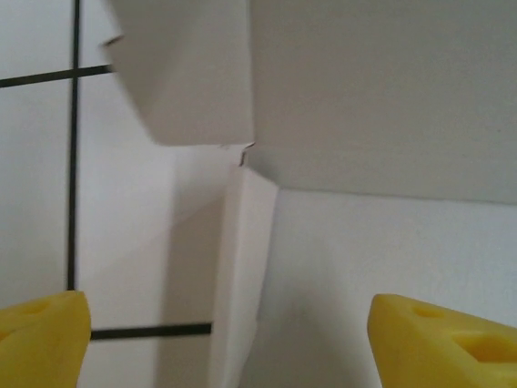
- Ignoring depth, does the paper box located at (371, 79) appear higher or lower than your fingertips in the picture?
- Higher.
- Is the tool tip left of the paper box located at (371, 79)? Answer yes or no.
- Yes.
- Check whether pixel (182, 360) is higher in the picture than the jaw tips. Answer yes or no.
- No.
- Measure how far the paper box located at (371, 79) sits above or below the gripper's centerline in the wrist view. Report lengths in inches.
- Up by 2.3 inches.
